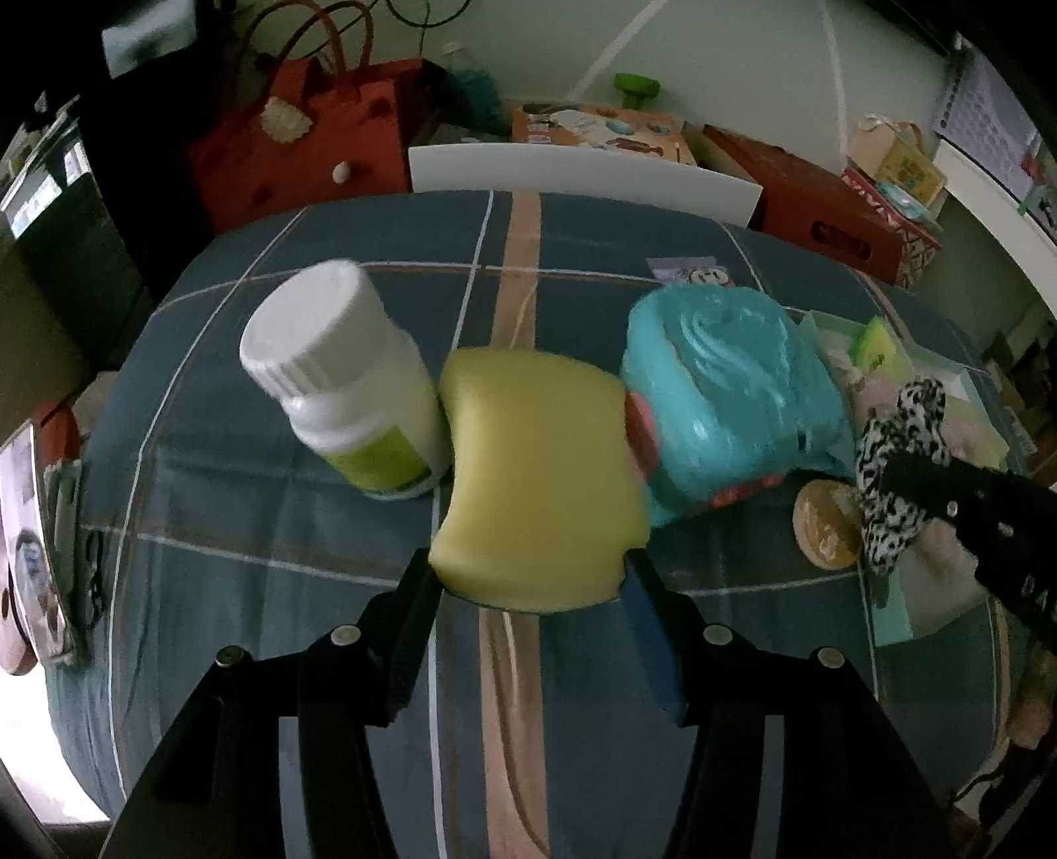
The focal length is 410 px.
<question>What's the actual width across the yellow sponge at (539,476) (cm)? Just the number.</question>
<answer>6</answer>
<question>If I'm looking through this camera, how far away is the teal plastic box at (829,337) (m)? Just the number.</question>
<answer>0.24</answer>
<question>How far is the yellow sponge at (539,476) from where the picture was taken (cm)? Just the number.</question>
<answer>12</answer>
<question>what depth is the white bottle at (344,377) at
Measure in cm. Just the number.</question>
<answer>12</answer>
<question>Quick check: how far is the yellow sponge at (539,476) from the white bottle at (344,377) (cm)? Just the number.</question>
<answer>7</answer>
